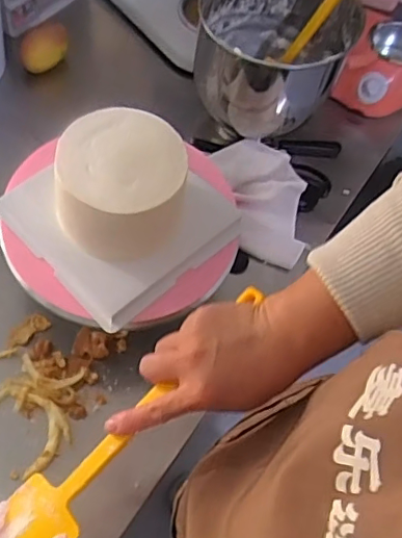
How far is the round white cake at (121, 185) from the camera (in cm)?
66.0
